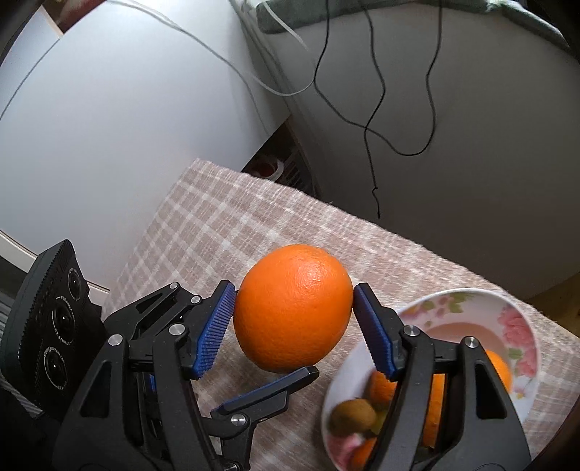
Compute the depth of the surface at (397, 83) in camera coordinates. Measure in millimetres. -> 286
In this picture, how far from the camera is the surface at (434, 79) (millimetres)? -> 238
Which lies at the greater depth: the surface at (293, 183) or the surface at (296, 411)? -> surface at (293, 183)
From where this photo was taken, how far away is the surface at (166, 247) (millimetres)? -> 304
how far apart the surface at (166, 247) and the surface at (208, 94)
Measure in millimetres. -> 308
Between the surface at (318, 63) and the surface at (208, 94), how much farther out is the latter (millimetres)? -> 58
